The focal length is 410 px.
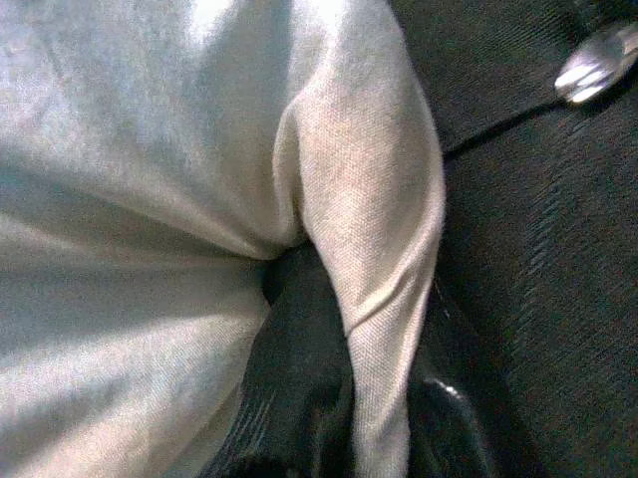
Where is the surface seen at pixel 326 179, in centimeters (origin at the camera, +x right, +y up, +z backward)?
(0.1, 0.8, -6.2)

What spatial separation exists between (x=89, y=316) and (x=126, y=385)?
1.6 cm

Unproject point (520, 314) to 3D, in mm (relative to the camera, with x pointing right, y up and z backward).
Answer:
(47, -19, -95)

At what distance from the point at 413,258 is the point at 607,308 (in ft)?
0.167

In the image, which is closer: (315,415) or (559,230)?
(315,415)

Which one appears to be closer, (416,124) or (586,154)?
(416,124)

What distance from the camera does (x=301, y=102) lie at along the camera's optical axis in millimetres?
63

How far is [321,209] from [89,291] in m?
0.049

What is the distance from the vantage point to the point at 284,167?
68mm

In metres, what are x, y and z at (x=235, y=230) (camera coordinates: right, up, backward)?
(-0.016, 0.001, -0.077)

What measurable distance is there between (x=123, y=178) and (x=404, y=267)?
0.047m

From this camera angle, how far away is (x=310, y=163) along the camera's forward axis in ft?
0.205

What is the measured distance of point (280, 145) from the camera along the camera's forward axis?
0.066 m

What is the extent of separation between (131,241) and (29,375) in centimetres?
2.9

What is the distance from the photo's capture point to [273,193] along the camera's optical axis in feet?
0.242

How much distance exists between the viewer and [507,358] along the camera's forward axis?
0.096m

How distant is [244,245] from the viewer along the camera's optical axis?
3.16 inches

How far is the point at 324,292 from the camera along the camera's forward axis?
65 millimetres

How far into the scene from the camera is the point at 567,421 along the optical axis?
0.086m

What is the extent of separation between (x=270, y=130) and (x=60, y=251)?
4.4 centimetres
